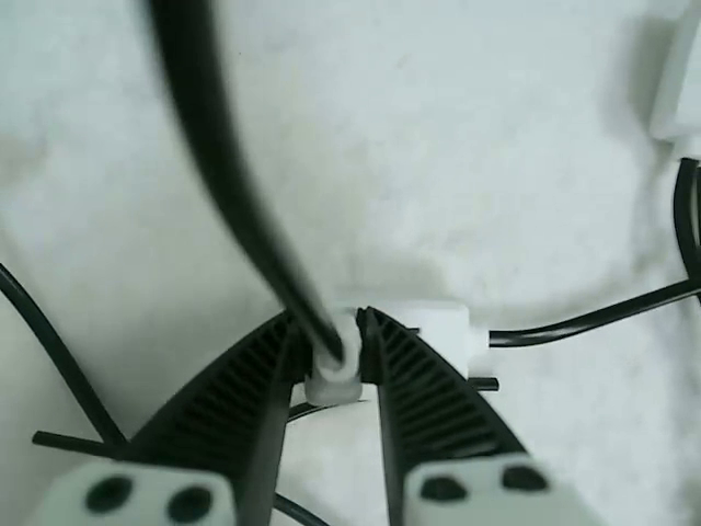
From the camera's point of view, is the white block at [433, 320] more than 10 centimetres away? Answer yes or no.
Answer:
yes
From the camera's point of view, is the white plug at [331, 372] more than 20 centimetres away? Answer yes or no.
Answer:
no
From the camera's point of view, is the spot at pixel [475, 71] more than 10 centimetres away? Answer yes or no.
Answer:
yes
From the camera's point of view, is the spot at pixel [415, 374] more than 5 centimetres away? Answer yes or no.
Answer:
yes
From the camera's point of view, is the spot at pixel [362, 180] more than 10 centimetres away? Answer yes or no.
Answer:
yes
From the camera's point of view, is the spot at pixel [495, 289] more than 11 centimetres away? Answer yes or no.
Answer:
yes
